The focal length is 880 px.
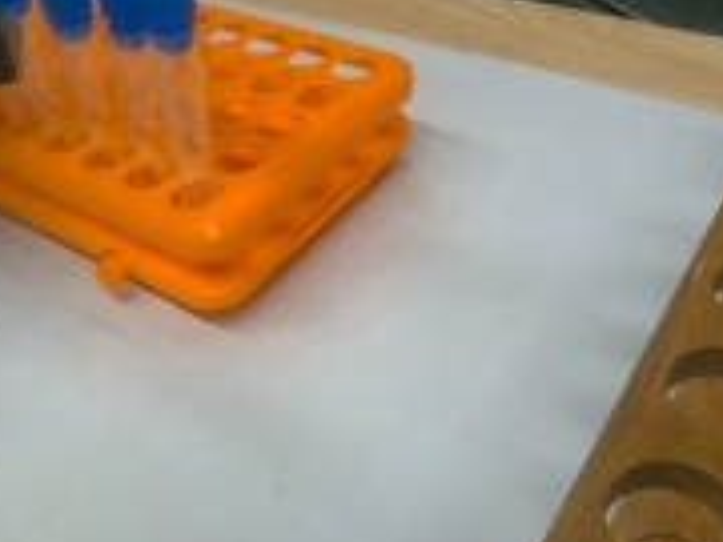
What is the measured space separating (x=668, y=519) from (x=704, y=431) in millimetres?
17

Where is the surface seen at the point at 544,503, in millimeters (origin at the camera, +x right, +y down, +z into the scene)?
(50, 64, 247)

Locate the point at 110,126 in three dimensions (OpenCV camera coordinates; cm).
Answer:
(-8.9, -5.1, 30.2)

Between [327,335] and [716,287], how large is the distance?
5.59 inches

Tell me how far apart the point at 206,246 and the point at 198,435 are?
0.059 meters

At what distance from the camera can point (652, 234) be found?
12.74 inches

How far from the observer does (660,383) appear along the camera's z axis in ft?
0.551

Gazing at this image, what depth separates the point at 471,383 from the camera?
0.280 metres

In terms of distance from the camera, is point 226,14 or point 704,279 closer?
point 704,279

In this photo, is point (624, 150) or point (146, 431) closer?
point (146, 431)

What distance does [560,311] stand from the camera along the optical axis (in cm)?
30.0

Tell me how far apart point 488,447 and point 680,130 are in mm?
179

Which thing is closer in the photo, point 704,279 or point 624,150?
point 704,279

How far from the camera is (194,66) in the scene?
25.4 centimetres

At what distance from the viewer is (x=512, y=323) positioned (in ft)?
0.977

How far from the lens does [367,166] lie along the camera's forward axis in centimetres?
33.6

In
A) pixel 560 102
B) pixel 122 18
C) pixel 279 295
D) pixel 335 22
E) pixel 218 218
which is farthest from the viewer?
pixel 335 22

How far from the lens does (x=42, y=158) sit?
311mm

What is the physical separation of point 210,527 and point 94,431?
0.184ft

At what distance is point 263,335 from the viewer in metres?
0.303

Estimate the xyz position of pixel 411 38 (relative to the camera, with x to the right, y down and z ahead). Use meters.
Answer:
(0.027, -0.130, 0.486)

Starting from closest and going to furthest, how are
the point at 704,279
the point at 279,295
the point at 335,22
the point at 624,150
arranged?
the point at 704,279 < the point at 279,295 < the point at 624,150 < the point at 335,22

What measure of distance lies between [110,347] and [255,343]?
0.052 meters
